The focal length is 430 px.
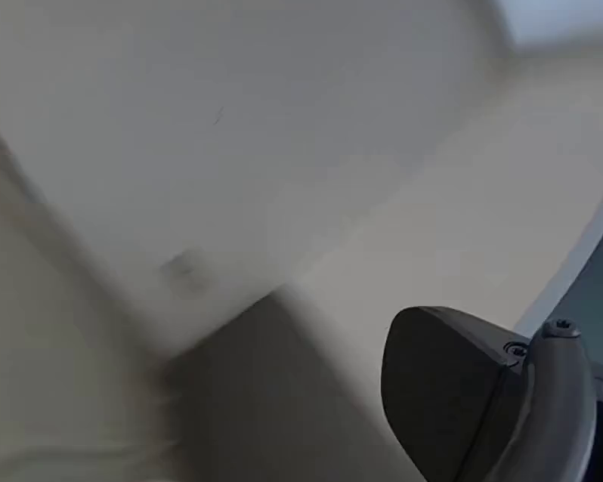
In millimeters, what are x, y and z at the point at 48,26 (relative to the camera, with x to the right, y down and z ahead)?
(-786, -665, 1062)

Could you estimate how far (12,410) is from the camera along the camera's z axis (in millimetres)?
559

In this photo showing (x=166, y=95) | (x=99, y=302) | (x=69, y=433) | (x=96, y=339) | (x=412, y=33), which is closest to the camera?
(x=69, y=433)

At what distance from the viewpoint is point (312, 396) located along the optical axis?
114.7 centimetres

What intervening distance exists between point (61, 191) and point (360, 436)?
1153mm

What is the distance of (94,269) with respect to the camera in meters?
1.28

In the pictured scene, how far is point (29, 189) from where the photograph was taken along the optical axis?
1110 mm

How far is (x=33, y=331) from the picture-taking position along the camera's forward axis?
2.459 ft

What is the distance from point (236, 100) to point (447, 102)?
36.43 inches

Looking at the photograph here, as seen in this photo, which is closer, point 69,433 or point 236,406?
point 69,433

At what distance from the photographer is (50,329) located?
820 millimetres

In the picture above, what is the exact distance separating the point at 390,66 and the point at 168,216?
1.01m

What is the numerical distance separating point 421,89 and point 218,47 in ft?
2.80

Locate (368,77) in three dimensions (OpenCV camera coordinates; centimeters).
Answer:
(27.5, -58.7, 155.2)

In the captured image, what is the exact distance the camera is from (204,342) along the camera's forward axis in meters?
1.58

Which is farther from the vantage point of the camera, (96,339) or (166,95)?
(166,95)

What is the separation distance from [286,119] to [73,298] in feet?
3.02

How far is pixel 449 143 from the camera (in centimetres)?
176.3

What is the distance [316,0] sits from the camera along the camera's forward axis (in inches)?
54.28

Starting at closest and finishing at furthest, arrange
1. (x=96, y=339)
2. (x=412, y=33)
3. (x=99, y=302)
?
(x=96, y=339), (x=99, y=302), (x=412, y=33)

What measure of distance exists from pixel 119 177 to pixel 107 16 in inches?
21.52

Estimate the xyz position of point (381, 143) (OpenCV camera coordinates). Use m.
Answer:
(0.323, -0.356, 1.664)

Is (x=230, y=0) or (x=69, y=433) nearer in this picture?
(x=69, y=433)
